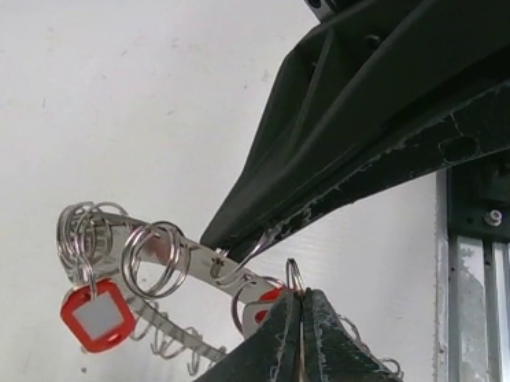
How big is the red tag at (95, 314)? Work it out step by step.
Physical span ≈ 2.4 cm
Endpoints: (81, 287), (113, 346)
Span in the image = √((113 − 81)² + (346 − 287)²) = 67 px
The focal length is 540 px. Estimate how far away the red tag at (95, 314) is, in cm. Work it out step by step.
Depth = focal length × physical span ÷ span in the image = 540 × 2.4 ÷ 67 = 19.3 cm
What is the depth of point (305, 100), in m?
0.167
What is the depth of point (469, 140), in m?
0.145
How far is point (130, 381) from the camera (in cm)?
34.5
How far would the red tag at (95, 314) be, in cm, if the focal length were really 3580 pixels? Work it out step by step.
Depth = focal length × physical span ÷ span in the image = 3580 × 2.4 ÷ 67 = 128.2 cm
